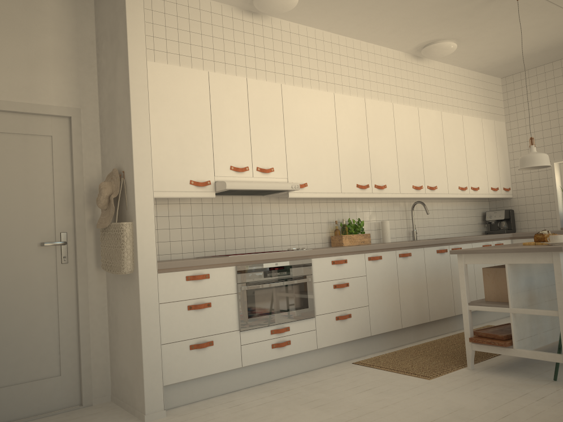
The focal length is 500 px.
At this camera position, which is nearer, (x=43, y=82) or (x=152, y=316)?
(x=152, y=316)

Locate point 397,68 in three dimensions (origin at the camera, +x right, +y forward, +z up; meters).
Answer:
(1.19, 5.13, 1.47)

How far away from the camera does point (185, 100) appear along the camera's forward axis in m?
3.63

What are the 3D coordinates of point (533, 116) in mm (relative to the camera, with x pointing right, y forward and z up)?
(3045, 6048, 1141)

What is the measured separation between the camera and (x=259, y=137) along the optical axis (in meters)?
4.00

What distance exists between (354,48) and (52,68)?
2.70 m

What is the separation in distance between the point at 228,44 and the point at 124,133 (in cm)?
123

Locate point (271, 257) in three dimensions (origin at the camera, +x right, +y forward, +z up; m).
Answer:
(-0.07, 3.65, -0.34)

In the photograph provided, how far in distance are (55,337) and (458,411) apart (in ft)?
8.35

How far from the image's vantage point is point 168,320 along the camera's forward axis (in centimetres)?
316

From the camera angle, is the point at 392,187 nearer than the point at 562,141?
Yes

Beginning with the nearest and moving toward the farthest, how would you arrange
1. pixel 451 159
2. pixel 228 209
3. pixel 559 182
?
pixel 228 209 → pixel 451 159 → pixel 559 182

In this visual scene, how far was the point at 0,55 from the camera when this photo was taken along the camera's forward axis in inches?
127

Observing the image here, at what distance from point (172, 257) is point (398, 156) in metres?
2.49

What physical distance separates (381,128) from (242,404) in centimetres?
293

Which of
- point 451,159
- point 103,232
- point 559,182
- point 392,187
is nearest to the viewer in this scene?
point 103,232

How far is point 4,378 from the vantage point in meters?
3.12

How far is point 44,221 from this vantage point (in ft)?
10.9

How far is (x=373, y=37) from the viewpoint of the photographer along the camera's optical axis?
4772 millimetres

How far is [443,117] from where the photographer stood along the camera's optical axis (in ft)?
18.1

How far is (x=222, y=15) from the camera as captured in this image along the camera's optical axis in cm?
390

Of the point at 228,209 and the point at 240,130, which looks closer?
the point at 240,130

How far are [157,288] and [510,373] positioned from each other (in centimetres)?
246
